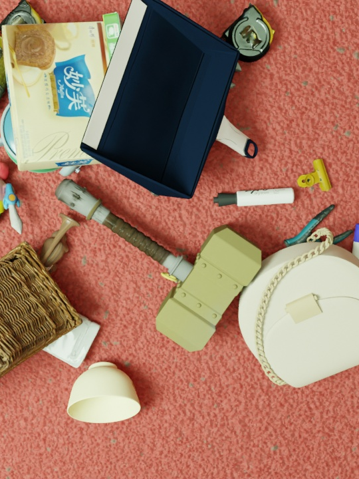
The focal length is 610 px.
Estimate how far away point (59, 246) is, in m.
0.979
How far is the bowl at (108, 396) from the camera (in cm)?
100.3
